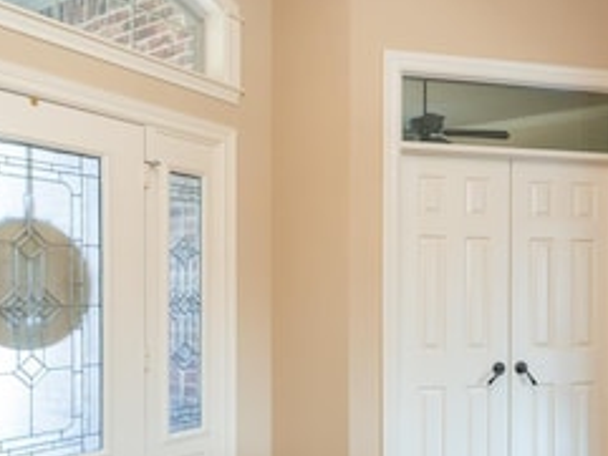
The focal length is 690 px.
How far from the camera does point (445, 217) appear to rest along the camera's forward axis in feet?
11.9

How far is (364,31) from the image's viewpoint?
11.9ft

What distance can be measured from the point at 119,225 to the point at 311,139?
3.59 feet

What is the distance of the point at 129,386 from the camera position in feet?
10.5

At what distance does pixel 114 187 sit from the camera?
3.21m

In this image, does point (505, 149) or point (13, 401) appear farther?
point (505, 149)

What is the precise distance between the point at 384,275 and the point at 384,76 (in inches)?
40.0

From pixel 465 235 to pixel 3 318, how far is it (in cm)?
216

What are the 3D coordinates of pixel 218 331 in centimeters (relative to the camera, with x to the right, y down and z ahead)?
(-40, 54, 361)

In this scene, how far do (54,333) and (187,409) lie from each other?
796 millimetres

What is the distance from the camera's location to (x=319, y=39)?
12.4 ft

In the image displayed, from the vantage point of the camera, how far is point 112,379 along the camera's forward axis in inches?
124

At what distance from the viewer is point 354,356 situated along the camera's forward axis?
3.49m

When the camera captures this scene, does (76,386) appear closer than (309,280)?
Yes

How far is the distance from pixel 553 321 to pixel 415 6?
183 cm

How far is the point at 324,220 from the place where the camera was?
12.0ft

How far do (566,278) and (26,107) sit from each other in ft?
8.83

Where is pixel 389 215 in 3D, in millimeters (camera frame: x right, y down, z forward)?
(459, -55, 3525)

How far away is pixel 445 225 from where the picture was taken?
364 centimetres

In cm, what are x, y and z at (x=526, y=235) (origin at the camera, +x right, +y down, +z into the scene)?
(123, 4, 365)

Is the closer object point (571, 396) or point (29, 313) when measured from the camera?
point (29, 313)
